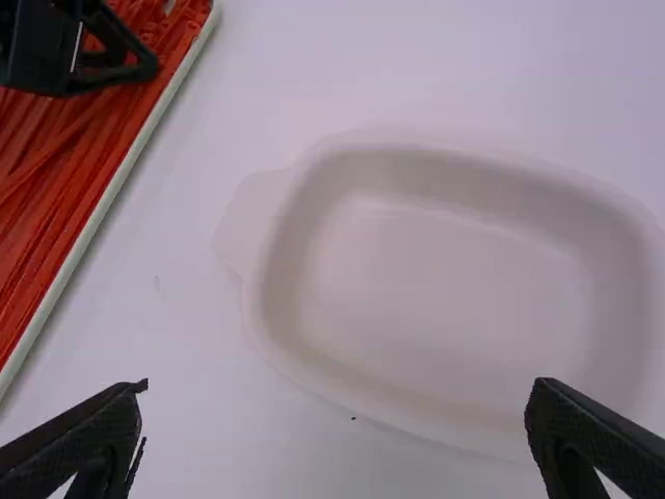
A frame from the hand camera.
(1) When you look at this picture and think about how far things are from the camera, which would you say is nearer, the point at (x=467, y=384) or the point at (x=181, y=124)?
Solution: The point at (x=467, y=384)
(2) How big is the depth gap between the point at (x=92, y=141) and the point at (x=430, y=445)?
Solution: 0.078 metres
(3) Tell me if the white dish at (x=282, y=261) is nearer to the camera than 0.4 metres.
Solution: Yes
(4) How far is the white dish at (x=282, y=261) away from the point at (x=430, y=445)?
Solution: 0.121 metres
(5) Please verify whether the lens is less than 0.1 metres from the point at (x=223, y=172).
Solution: No
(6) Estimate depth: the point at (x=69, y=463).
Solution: 0.071 metres
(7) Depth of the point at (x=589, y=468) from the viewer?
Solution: 0.080 metres
